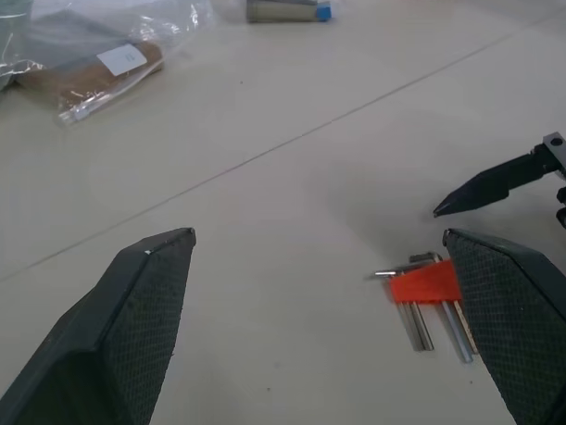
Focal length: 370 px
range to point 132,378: 6 cm
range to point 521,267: 7 cm
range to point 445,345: 20 cm
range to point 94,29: 42 cm
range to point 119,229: 27 cm
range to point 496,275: 8 cm
